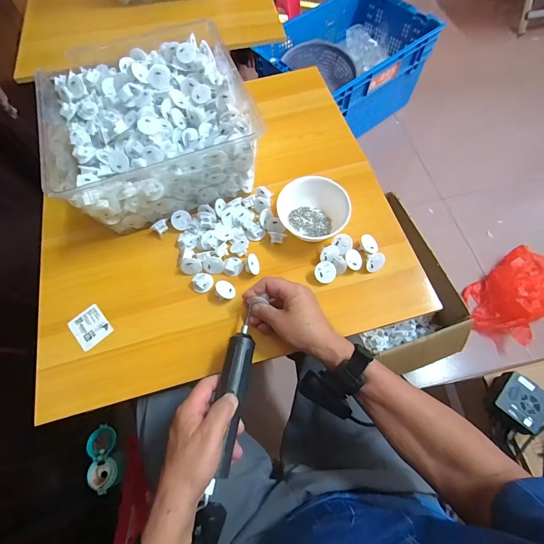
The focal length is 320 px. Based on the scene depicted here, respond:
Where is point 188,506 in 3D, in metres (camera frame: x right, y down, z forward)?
(-0.080, 0.225, 0.305)

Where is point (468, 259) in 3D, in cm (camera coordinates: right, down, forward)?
(62.5, -3.8, 101.1)

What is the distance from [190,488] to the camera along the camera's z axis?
30.7 cm

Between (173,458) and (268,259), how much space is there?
30.9cm

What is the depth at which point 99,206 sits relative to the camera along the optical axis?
0.461 meters

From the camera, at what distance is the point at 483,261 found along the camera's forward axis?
993 mm

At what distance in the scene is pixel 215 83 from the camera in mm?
526

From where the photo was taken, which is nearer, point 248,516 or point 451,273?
point 248,516

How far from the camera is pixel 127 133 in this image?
0.506 meters

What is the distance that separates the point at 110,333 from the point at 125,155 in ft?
0.918

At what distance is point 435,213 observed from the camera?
3.523 feet

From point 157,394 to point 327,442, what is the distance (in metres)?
0.281

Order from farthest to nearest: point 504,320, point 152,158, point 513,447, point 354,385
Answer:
point 504,320
point 513,447
point 152,158
point 354,385

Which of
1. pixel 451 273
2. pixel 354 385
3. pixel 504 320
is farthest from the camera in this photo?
pixel 451 273

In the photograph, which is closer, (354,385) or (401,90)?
(354,385)

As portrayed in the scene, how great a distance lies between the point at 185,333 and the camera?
1.569 ft

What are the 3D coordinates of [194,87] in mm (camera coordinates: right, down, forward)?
(-127, -303, 522)

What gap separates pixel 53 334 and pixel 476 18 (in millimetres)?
2107

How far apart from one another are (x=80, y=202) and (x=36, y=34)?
0.548 metres

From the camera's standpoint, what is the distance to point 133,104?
0.508 metres

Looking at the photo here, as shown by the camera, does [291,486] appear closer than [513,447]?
Yes

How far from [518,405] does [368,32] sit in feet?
4.076

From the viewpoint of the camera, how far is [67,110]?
0.510 metres
